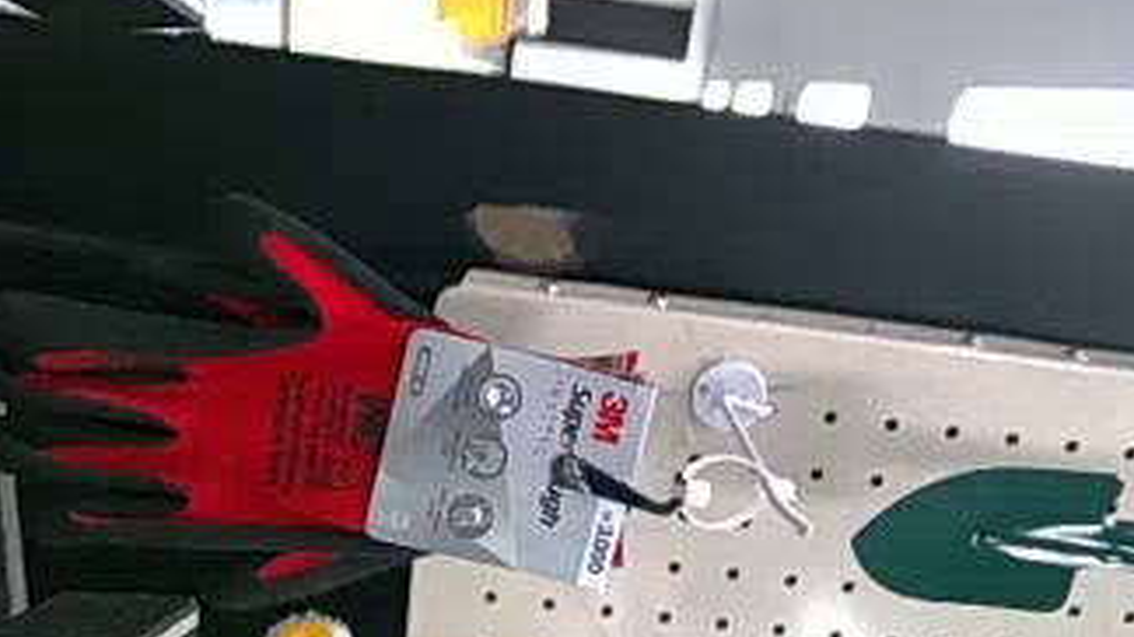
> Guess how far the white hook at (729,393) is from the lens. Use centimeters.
34.2
